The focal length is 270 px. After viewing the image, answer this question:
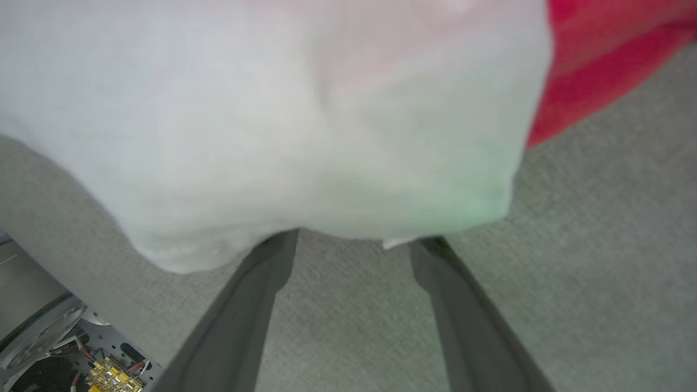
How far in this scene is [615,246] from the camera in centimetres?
8.0

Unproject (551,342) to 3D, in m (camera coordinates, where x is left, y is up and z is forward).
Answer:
(-0.077, -0.056, 0.096)

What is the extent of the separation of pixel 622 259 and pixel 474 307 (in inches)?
2.45

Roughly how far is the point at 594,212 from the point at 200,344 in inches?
4.37

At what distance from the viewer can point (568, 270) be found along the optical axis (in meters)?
0.08

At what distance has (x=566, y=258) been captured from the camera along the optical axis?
0.08 m

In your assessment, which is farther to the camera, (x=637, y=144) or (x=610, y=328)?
(x=610, y=328)

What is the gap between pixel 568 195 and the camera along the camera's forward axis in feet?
0.25

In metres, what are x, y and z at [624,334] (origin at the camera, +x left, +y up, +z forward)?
(-0.105, -0.053, 0.093)

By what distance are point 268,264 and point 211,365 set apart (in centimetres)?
2.8

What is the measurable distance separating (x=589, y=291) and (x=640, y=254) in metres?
0.02

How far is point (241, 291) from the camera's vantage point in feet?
0.22

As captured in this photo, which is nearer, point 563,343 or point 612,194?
point 612,194

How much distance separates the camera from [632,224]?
77 millimetres

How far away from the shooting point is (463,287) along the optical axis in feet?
0.22

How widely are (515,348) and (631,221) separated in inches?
2.42

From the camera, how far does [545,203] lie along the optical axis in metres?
0.08

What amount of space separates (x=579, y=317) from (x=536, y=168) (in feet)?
0.20

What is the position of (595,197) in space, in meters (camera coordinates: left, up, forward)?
(-0.073, -0.001, 0.075)

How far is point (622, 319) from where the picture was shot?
0.09 m
